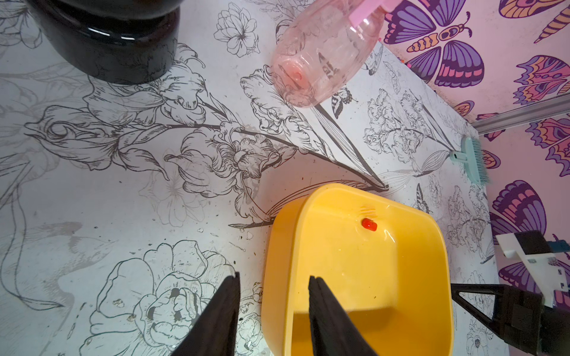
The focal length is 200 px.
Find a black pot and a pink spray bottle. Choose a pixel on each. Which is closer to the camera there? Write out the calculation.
Black pot: pixel (123, 52), depth ~ 13.9 cm
Pink spray bottle: pixel (325, 46), depth ~ 18.6 cm
Comparison: 13.9 < 18.6
Closer to the camera: black pot
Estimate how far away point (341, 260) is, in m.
0.248
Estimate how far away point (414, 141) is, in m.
0.397
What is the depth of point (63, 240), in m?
0.135
